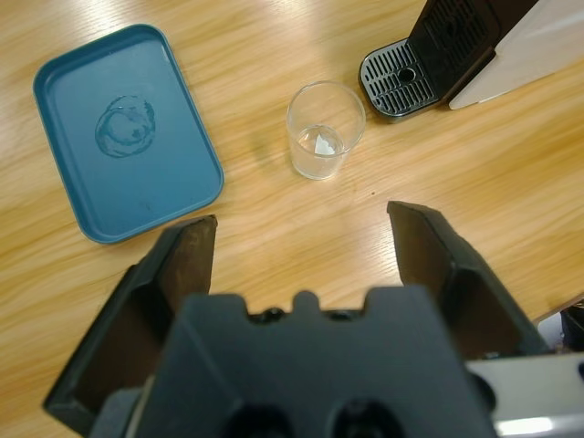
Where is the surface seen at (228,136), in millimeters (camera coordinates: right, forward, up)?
(-84, 326, 121)

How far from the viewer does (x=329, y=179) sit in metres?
0.327

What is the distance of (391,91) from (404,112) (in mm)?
29

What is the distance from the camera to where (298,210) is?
1.057 ft

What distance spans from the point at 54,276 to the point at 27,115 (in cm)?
20.2

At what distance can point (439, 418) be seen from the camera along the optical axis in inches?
1.52

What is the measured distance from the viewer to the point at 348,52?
33.7 cm

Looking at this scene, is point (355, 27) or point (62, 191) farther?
point (355, 27)

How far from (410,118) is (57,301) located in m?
0.468

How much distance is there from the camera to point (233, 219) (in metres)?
0.319

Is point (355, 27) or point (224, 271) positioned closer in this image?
point (224, 271)

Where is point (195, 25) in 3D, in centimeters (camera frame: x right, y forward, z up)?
(-12.8, 33.5, 26.4)

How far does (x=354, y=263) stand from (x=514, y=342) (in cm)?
25.9

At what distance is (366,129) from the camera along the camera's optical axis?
331mm

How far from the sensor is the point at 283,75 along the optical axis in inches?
13.10

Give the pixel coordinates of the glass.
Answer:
(326, 130)

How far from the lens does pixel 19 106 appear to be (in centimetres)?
32.2
